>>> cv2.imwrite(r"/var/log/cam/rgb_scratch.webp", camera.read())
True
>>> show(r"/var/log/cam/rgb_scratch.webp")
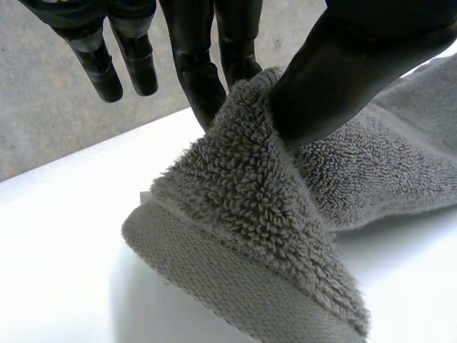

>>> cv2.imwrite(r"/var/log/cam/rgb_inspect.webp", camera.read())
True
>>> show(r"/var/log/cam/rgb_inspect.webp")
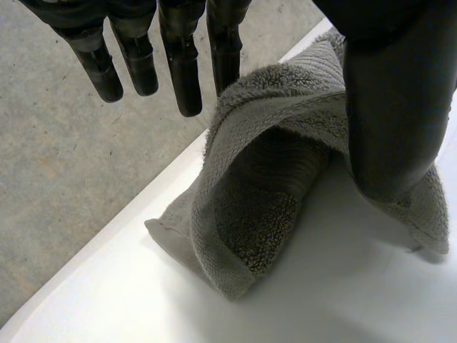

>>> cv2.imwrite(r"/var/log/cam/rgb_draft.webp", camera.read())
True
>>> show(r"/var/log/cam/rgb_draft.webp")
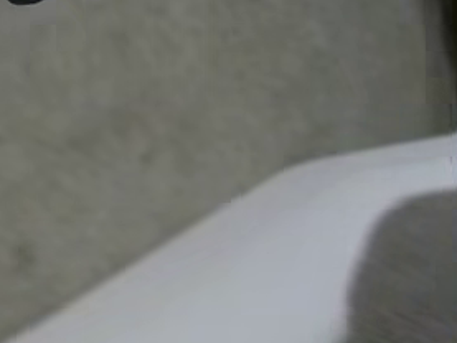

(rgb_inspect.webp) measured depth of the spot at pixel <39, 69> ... 51.3 centimeters
